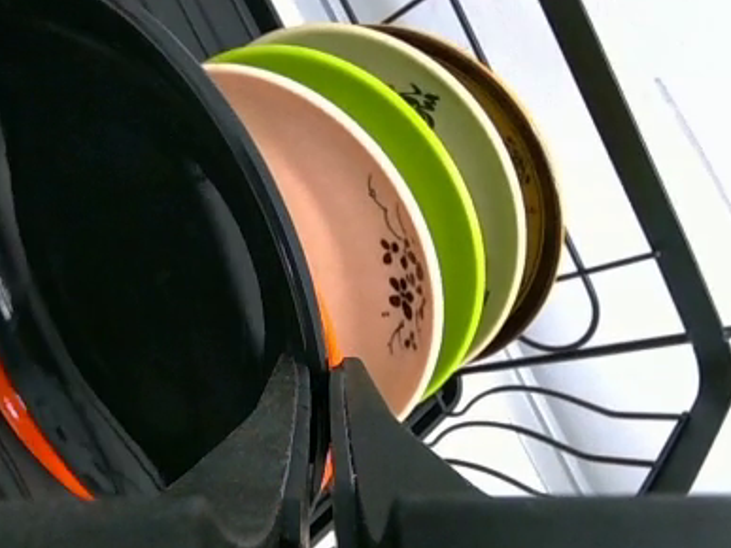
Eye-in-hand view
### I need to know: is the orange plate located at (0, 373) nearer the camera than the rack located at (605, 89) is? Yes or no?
Yes.

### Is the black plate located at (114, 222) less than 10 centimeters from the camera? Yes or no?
No.

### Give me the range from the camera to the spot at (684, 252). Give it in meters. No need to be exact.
0.29 meters.

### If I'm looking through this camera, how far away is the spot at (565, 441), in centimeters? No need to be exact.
54 centimeters.

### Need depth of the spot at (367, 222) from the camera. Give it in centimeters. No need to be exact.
25 centimeters.

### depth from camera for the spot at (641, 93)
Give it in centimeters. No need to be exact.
41 centimeters.

